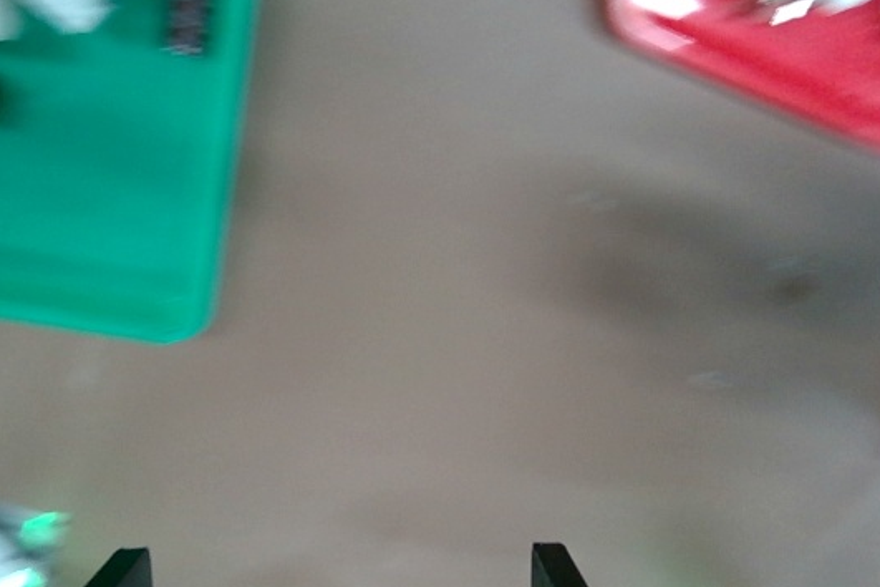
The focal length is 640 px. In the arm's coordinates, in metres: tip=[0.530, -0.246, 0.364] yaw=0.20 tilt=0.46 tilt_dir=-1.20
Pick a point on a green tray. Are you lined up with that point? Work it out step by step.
Green tray: pixel (70, 211)
Where the gripper would land: (325, 142)
Gap right in the image ≈ -0.198 m
Gap up in the image ≈ -0.042 m
Image right, in the arm's axes = (cos(yaw), sin(yaw)) = (cos(0.20), sin(0.20)) = (0.980, 0.199)
Image up, in the arm's axes = (-sin(yaw), cos(yaw)) = (-0.199, 0.980)
Move = gap right * image right + gap up * image up = -0.198 * (0.980, 0.199) + (-0.042) * (-0.199, 0.980) = (-0.186, -0.081) m
Goal = tip + move = (0.530, -0.246) + (-0.186, -0.081) = (0.344, -0.327) m
Length of the move = sqrt((-0.186)^2 + (-0.081)^2) = 0.203 m
Lined up (within 0.02 m)? 0.203 >= 0.02, so no
